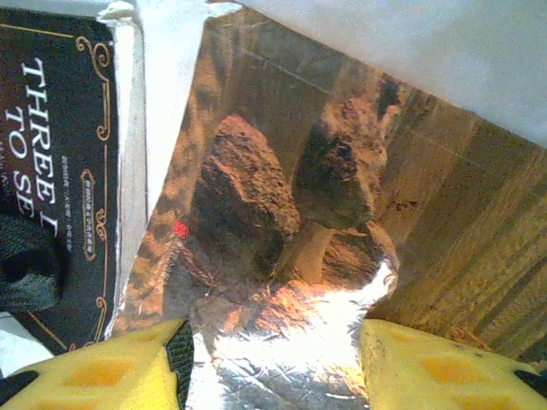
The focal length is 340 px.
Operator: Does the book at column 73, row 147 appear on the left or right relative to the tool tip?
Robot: left
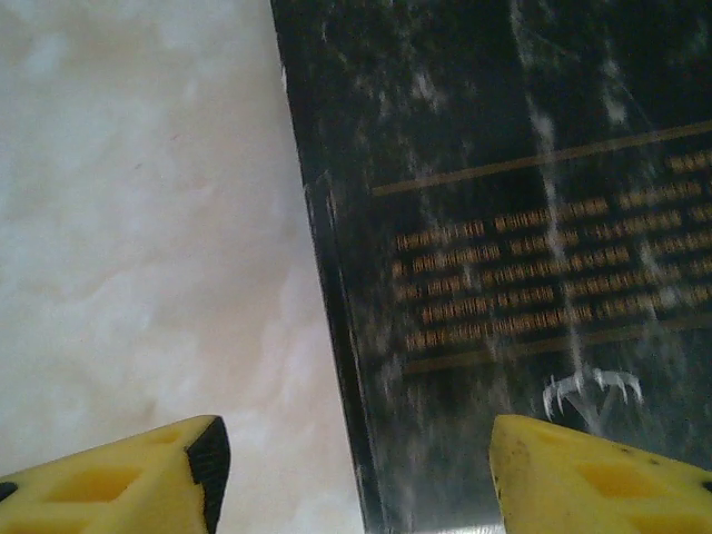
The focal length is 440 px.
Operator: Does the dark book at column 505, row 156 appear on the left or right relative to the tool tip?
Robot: right
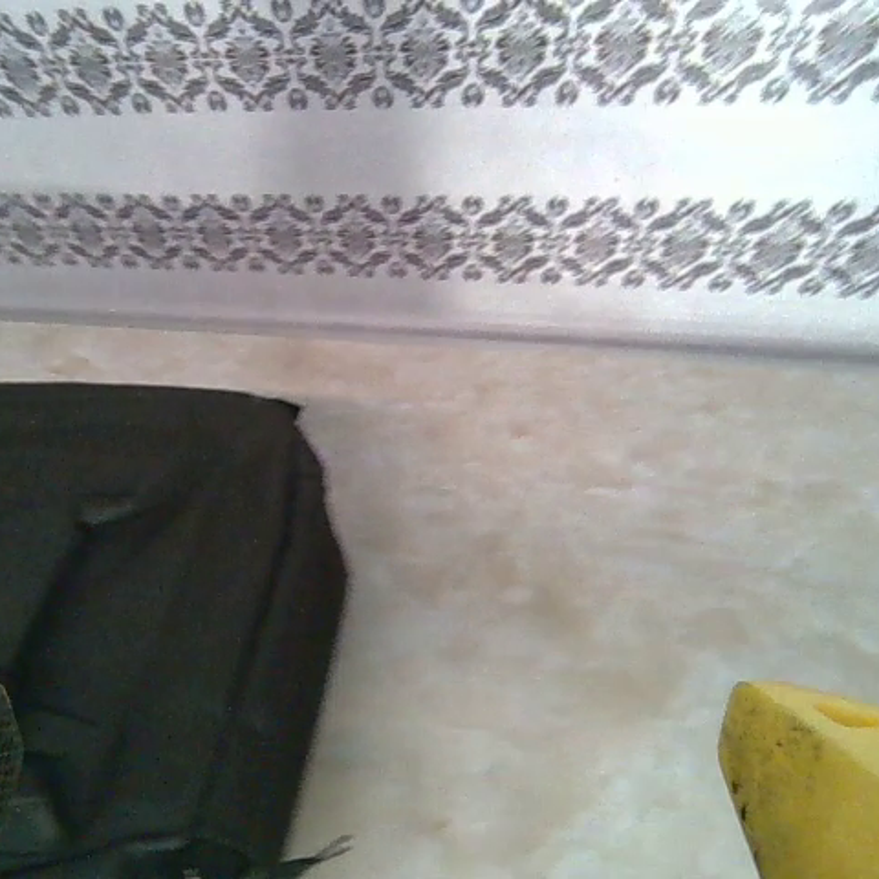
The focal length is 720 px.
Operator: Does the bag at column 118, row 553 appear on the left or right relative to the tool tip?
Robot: left
